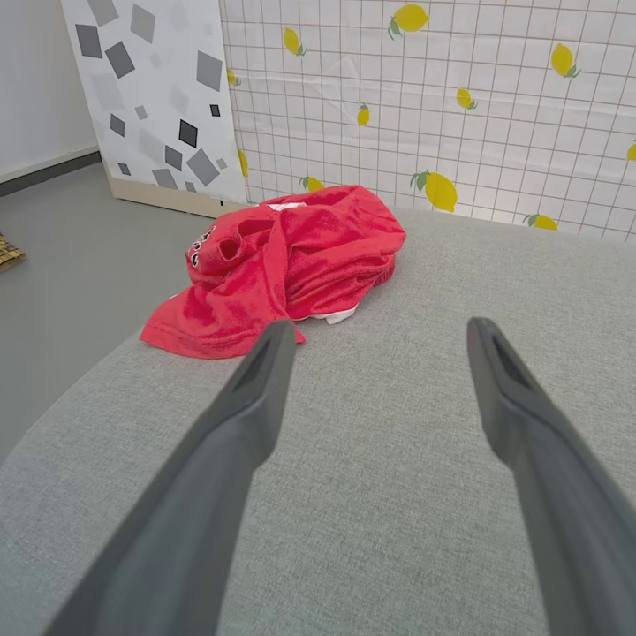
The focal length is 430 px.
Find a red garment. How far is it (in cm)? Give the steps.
Position in the image: (291, 263)
Edge pixels: (147, 322), (392, 216)
Size in the image = sqrt((392 - 147)^2 + (322 - 216)^2) = 267 px
True size ≈ 23.2 cm
Depth = focal length * true size / size in the image = 430 * 23.2 / 267 = 37.4 cm
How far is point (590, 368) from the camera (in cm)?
30.4
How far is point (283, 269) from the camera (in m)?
0.333
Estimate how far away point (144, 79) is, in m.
1.155
